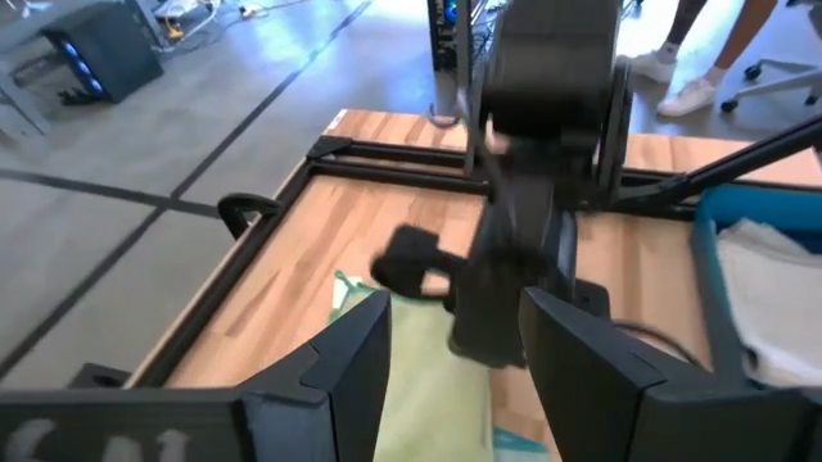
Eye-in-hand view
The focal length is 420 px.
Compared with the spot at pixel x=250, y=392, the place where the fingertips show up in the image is higher.
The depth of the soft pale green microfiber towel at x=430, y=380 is 17 inches.
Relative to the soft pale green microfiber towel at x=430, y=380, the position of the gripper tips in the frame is higher.
